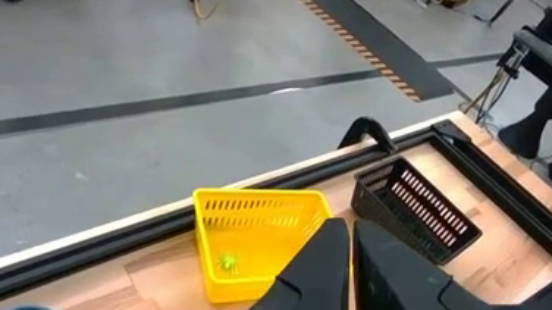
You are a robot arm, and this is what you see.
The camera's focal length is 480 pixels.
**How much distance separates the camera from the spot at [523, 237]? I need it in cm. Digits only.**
71.1

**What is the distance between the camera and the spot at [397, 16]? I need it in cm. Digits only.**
365.6

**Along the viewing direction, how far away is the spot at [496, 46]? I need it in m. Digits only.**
3.967

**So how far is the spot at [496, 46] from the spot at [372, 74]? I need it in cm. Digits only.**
181.6

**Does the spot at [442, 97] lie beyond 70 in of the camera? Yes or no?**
Yes

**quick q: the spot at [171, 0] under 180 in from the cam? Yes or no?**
Yes

